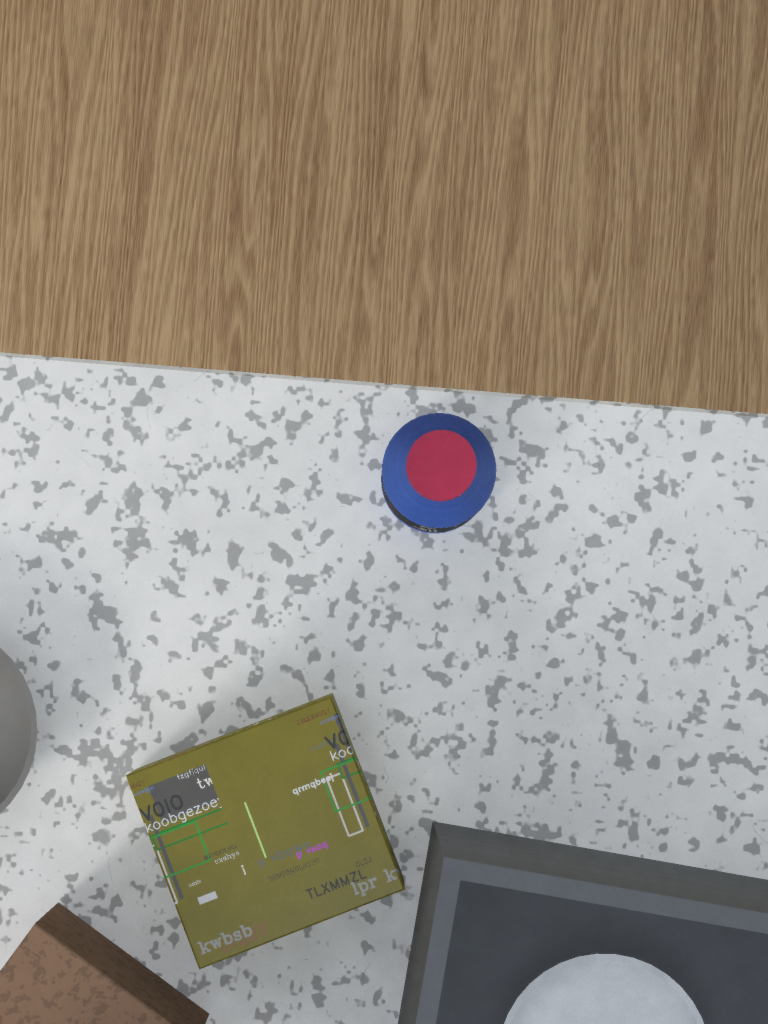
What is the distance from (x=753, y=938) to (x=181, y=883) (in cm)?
27.1

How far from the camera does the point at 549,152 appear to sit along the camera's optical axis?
1764 mm

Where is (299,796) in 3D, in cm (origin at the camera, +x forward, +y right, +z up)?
(105.4, -3.8, -12.8)

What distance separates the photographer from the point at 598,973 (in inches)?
42.89

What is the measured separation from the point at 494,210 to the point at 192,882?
827 millimetres

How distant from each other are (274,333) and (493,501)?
0.668 meters

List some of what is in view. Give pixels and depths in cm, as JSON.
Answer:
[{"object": "bottle", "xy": [437, 473], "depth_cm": 100.5}]

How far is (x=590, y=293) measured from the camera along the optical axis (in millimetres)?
1759

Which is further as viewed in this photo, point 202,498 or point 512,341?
point 512,341

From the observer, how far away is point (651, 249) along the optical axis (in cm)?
176.1

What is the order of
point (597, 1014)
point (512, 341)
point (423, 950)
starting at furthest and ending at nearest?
point (512, 341) > point (597, 1014) > point (423, 950)

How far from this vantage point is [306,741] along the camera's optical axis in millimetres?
1056

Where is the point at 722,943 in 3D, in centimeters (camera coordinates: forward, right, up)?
(110.2, 15.9, -20.2)

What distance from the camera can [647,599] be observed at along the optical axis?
1.113m

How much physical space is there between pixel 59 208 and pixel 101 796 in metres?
0.754

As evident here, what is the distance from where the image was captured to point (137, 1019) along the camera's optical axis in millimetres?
1024

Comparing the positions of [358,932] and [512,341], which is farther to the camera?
[512,341]

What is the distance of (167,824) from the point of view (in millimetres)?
1053
